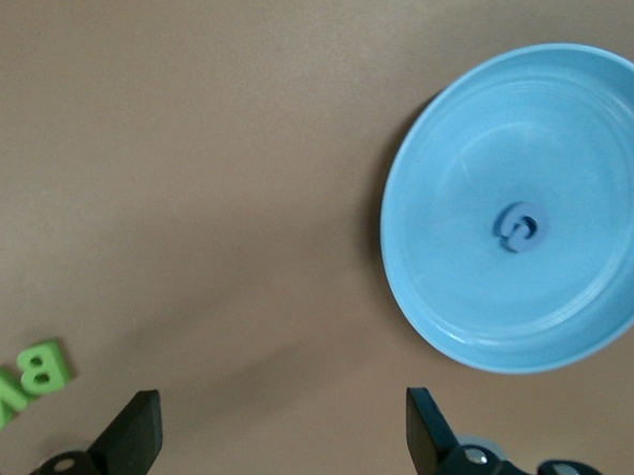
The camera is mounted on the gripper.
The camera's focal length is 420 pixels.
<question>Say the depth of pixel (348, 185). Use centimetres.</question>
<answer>25.8</answer>
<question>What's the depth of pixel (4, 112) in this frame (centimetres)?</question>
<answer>23.0</answer>
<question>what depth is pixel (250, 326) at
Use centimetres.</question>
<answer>27.0</answer>
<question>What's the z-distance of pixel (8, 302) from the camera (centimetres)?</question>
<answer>25.1</answer>
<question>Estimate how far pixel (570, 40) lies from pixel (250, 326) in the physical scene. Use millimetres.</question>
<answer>267</answer>
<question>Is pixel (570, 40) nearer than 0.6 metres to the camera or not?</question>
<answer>Yes</answer>
